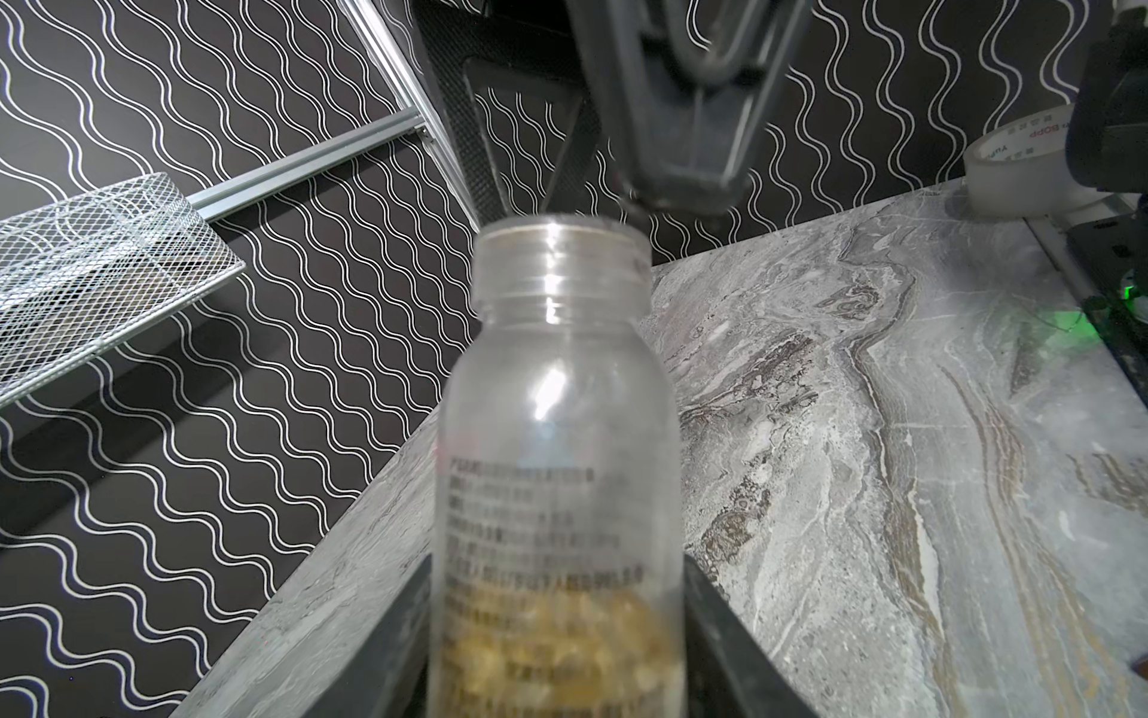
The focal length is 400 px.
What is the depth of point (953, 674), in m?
0.17
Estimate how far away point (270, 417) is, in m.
0.55
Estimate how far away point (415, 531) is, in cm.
43.9
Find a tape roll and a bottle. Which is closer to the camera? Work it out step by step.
Tape roll: pixel (1018, 178), depth ≈ 32.9 cm
Bottle: pixel (556, 566), depth ≈ 6.2 cm
Comparison: 6.2 < 32.9
Answer: bottle
